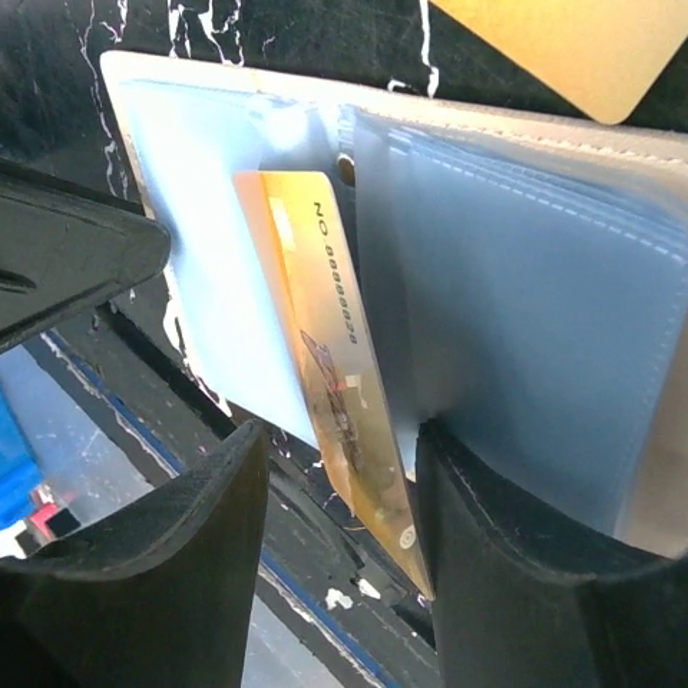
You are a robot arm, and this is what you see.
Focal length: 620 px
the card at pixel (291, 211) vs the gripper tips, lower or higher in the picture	higher
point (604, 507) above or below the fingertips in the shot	below
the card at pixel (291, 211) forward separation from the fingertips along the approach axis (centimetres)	1.6
